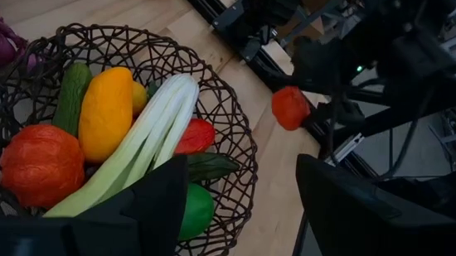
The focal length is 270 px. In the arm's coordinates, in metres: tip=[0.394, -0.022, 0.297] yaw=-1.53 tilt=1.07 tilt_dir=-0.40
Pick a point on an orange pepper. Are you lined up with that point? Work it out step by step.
Orange pepper: pixel (41, 164)
Going straight down, the gripper lands at: (73, 246)
Offset right in the picture ≈ -0.065 m
Offset up in the picture ≈ 0.050 m
Picture right, in the arm's axes = (cos(yaw), sin(yaw)) = (cos(-1.53), sin(-1.53)) = (0.041, -0.999)
Picture up, in the arm's axes = (-sin(yaw), cos(yaw)) = (0.999, 0.041)
Move = offset right · picture right + offset up · picture up = -0.065 · (0.041, -0.999) + 0.050 · (0.999, 0.041) = (0.047, 0.067) m
Goal = tip + move = (0.394, -0.022) + (0.047, 0.067) = (0.441, 0.045) m
Length of the move = √(0.047² + 0.067²) = 0.082 m
Lined up (within 0.02 m)? 0.082 ≥ 0.02, so no
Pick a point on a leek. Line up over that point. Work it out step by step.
Leek: pixel (145, 144)
Going straight down, the gripper lands at: (73, 246)
Offset right in the picture ≈ 0.027 m
Offset up in the picture ≈ 0.099 m
Picture right, in the arm's axes = (cos(yaw), sin(yaw)) = (cos(-1.53), sin(-1.53)) = (0.041, -0.999)
Picture up, in the arm's axes = (-sin(yaw), cos(yaw)) = (0.999, 0.041)
Move = offset right · picture right + offset up · picture up = 0.027 · (0.041, -0.999) + 0.099 · (0.999, 0.041) = (0.100, -0.023) m
Goal = tip + move = (0.394, -0.022) + (0.100, -0.023) = (0.494, -0.045) m
Length of the move = √(0.100² + (-0.023)²) = 0.103 m
Lined up before moving (within 0.02 m)? 0.103 ≥ 0.02, so no
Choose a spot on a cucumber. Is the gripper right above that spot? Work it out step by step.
Cucumber: pixel (74, 94)
Going straight down, the gripper lands at: (73, 246)
Offset right in the picture ≈ -0.058 m
Offset up in the picture ≈ 0.154 m
Picture right, in the arm's axes = (cos(yaw), sin(yaw)) = (cos(-1.53), sin(-1.53)) = (0.041, -0.999)
Picture up, in the arm's axes = (-sin(yaw), cos(yaw)) = (0.999, 0.041)
Move = offset right · picture right + offset up · picture up = -0.058 · (0.041, -0.999) + 0.154 · (0.999, 0.041) = (0.151, 0.064) m
Goal = tip + move = (0.394, -0.022) + (0.151, 0.064) = (0.545, 0.042) m
Length of the move = √(0.151² + 0.064²) = 0.164 m
Lined up (within 0.02 m)? 0.164 ≥ 0.02, so no
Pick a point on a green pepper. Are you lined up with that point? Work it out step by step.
Green pepper: pixel (198, 210)
Going straight down, the gripper lands at: (73, 246)
Offset right in the picture ≈ 0.109 m
Offset up in the picture ≈ 0.039 m
Picture right, in the arm's axes = (cos(yaw), sin(yaw)) = (cos(-1.53), sin(-1.53)) = (0.041, -0.999)
Picture up, in the arm's axes = (-sin(yaw), cos(yaw)) = (0.999, 0.041)
Move = offset right · picture right + offset up · picture up = 0.109 · (0.041, -0.999) + 0.039 · (0.999, 0.041) = (0.043, -0.107) m
Goal = tip + move = (0.394, -0.022) + (0.043, -0.107) = (0.437, -0.129) m
Length of the move = √(0.043² + (-0.107)²) = 0.115 m
Lined up (within 0.02 m)? 0.115 ≥ 0.02, so no
